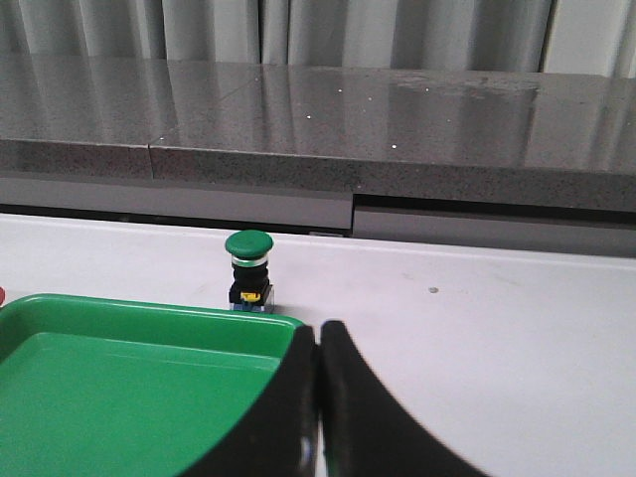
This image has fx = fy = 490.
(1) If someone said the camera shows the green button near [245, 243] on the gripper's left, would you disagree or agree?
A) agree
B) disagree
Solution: A)
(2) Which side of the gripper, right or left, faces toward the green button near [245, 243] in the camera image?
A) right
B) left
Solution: B)
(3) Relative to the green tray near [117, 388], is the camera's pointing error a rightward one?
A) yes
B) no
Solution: A)
